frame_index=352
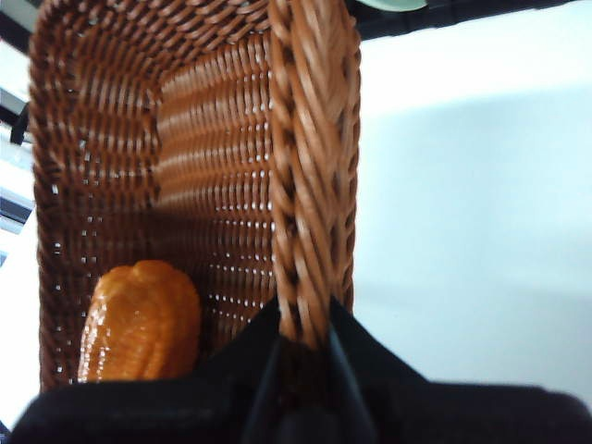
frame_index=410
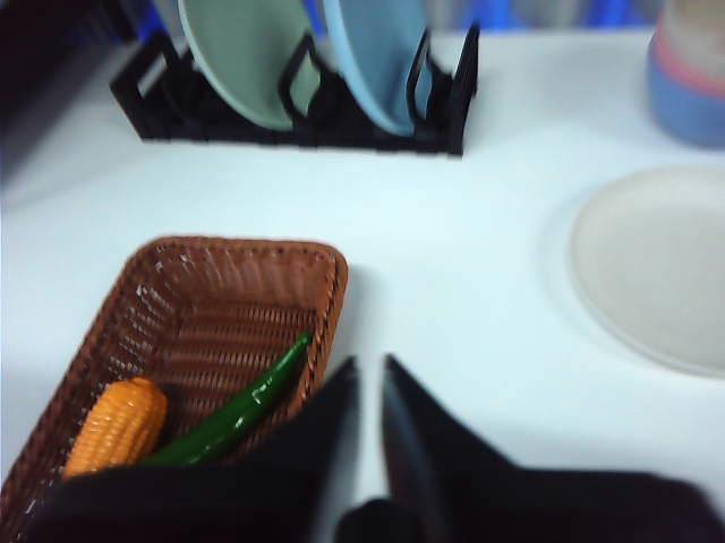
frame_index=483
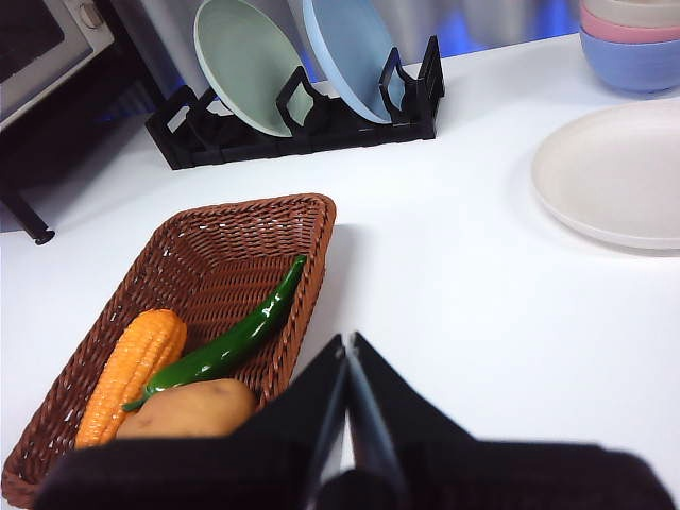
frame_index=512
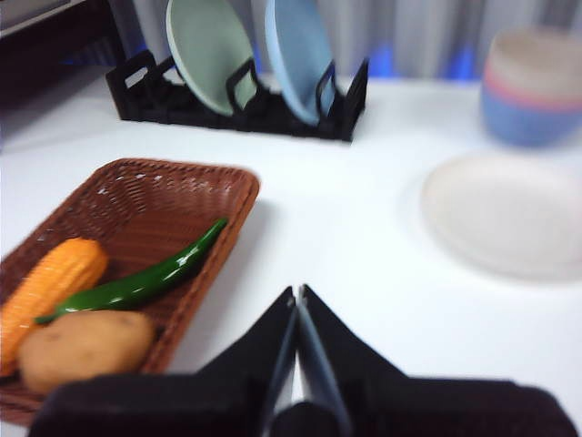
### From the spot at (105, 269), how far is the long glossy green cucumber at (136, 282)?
0.044 m.

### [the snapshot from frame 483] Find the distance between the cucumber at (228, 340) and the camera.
0.388 m.

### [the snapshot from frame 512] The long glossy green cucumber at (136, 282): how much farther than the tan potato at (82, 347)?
0.074 m.

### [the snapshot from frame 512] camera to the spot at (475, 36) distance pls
0.705 m.

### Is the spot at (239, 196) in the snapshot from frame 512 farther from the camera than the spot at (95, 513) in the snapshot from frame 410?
Yes.

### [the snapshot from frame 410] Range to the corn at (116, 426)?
0.352 m.

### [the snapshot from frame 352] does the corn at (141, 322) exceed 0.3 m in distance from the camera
No.

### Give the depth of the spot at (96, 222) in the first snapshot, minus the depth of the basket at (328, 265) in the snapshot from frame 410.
-0.171 m.

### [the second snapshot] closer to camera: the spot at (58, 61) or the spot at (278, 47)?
The spot at (278, 47).

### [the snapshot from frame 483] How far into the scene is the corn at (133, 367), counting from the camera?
0.372 m.

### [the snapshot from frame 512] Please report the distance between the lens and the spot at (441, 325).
0.375 m.

